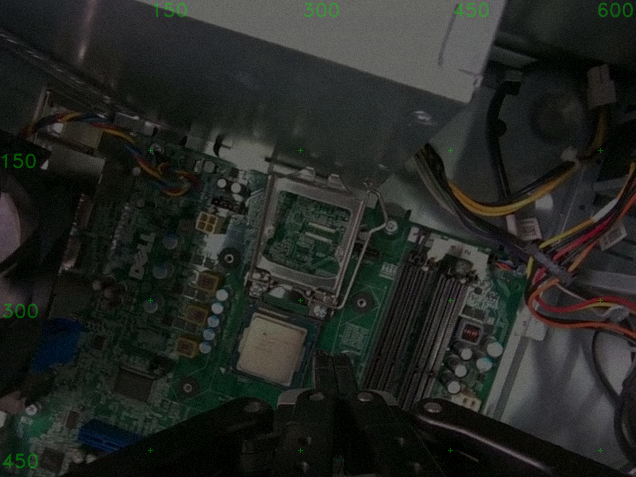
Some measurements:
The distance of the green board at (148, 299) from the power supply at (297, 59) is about 0.178 metres.
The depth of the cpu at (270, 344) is 0.207 metres.
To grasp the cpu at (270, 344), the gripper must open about 0.034 metres.
